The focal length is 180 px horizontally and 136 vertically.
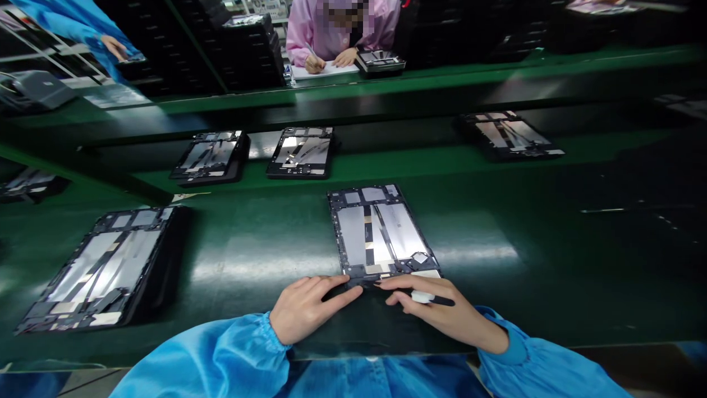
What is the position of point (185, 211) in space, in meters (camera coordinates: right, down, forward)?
(-0.385, 0.037, 0.360)

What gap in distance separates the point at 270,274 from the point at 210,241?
0.158m

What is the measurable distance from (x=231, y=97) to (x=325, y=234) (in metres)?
0.879

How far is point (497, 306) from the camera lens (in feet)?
1.030

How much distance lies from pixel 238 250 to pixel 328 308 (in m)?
0.220

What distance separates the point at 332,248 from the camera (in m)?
0.340

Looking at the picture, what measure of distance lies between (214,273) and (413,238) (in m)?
0.370

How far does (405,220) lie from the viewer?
354 mm

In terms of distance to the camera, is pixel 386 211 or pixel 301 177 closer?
pixel 386 211

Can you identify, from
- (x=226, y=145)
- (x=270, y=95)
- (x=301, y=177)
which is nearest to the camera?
(x=301, y=177)

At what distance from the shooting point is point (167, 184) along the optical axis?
39.0 cm

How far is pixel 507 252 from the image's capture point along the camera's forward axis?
0.357 metres

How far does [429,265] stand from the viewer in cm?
30.3

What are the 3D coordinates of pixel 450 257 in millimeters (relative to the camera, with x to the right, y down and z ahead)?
(167, 137, 339)

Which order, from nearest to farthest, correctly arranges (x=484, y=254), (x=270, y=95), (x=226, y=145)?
1. (x=484, y=254)
2. (x=226, y=145)
3. (x=270, y=95)

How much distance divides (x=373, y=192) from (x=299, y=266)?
239 mm

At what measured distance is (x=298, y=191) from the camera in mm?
417

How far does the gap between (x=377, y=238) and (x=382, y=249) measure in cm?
2.4

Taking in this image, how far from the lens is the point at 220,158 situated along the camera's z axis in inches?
17.41

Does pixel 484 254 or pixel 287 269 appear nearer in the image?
pixel 287 269

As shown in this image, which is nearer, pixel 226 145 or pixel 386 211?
pixel 386 211

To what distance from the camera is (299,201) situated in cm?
39.7

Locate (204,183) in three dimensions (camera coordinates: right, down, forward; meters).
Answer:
(-0.377, -0.052, 0.406)
